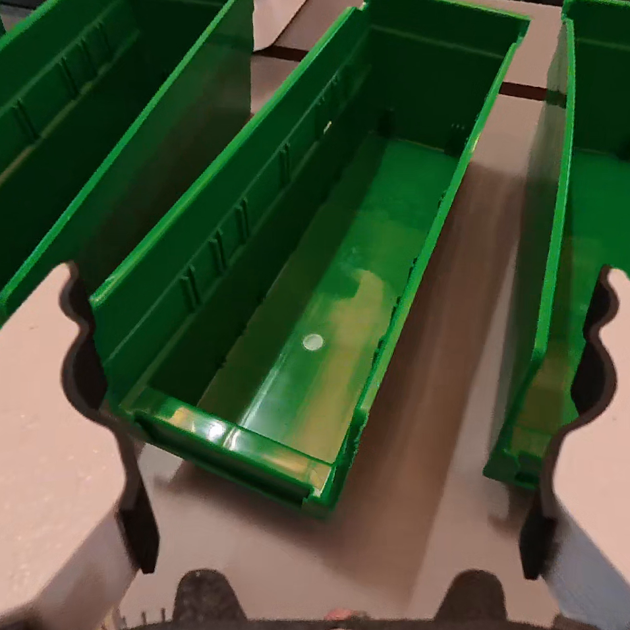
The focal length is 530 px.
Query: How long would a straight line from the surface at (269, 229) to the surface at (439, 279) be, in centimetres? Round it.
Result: 11
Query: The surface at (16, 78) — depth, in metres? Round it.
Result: 0.30
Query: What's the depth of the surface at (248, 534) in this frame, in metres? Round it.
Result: 0.24
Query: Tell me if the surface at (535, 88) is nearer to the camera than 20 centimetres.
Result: no
